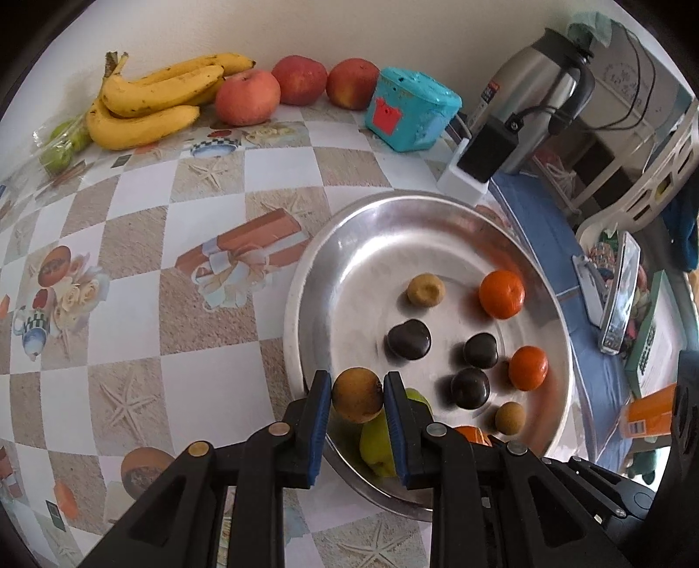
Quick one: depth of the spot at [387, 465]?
11.4 centimeters
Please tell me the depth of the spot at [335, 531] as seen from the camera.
11.9 centimeters
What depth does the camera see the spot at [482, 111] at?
28.9 centimeters
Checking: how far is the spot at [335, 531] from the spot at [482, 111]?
50.3 centimeters
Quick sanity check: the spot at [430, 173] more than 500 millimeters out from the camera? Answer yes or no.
no
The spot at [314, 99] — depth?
26.5 centimeters
